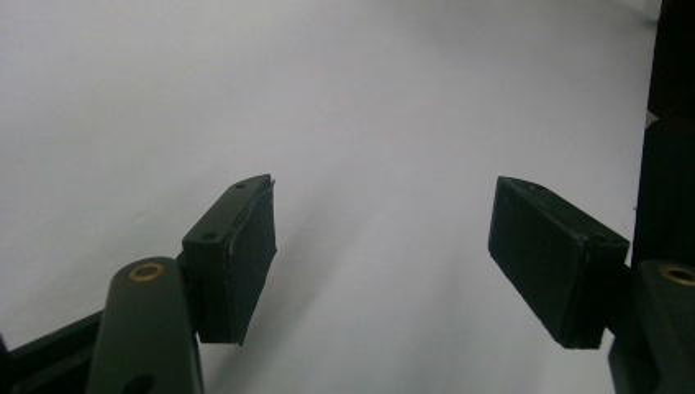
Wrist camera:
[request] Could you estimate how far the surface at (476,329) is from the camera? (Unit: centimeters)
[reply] Roughly 15.4 cm.
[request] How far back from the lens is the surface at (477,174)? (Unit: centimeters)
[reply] Roughly 19.3 cm.
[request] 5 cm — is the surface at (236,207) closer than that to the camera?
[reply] Nope.
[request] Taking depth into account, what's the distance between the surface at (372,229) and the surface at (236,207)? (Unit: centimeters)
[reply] Roughly 8.5 cm.
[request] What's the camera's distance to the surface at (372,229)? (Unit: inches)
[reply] Roughly 6.3 in.
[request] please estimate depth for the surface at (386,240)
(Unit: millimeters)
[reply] Roughly 159 mm.
